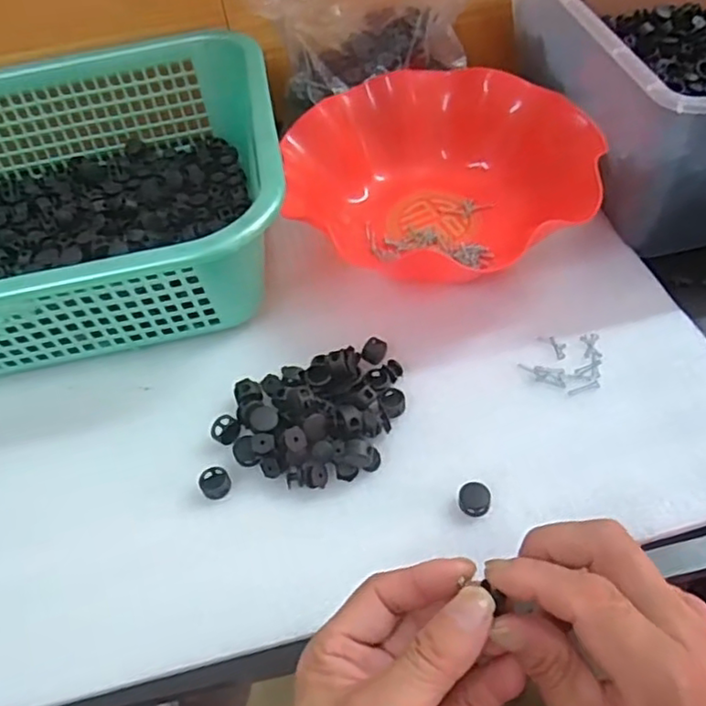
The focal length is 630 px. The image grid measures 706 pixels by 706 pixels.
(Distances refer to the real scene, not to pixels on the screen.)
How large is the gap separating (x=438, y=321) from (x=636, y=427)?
140mm

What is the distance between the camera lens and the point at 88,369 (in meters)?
0.437

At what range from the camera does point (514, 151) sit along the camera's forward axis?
49.2 cm

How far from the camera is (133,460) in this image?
0.390 meters

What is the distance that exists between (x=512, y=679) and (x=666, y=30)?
0.571 meters

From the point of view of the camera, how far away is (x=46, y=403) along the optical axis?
42.3 centimetres

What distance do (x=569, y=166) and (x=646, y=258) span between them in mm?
86

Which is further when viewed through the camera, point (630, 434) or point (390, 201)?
point (390, 201)

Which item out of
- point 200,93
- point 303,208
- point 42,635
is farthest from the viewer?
point 200,93

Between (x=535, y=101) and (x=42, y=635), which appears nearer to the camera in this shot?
(x=42, y=635)

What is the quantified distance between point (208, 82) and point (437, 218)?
0.797ft

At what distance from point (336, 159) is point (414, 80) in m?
0.094

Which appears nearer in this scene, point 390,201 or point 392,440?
point 392,440

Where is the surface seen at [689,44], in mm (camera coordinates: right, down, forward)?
(303, -278, 568)

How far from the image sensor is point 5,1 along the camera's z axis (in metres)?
0.512

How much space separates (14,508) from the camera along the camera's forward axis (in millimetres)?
373

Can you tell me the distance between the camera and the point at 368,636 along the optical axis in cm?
26.8

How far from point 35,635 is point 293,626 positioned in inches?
5.41

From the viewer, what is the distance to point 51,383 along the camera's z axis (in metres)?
0.432

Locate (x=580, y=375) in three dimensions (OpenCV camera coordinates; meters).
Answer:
(0.143, 0.014, 0.397)

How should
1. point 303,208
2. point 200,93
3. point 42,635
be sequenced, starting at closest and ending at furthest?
point 42,635 → point 303,208 → point 200,93

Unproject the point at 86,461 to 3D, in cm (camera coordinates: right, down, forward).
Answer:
(-16.6, 6.8, 39.4)

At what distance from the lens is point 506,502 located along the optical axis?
0.351 metres
